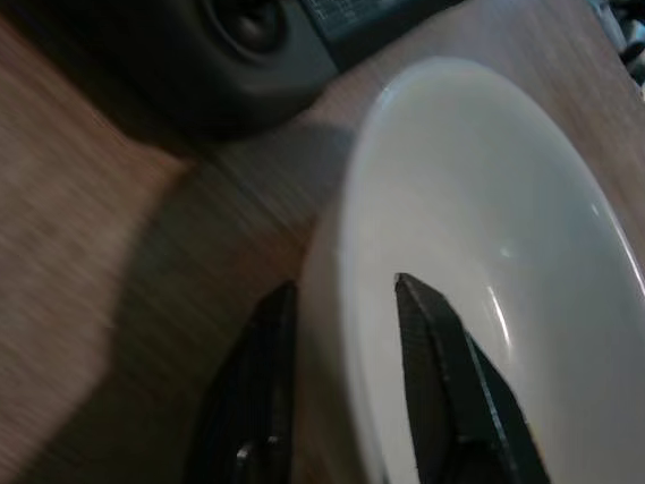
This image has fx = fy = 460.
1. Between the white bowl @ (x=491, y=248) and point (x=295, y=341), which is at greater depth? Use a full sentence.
Out of the white bowl @ (x=491, y=248) and point (x=295, y=341), the one further from the camera is the white bowl @ (x=491, y=248).
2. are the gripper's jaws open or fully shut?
open, with the rim between them
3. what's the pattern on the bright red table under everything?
the table isn't red, it's brown wood grain
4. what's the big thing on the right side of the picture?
a white bowl
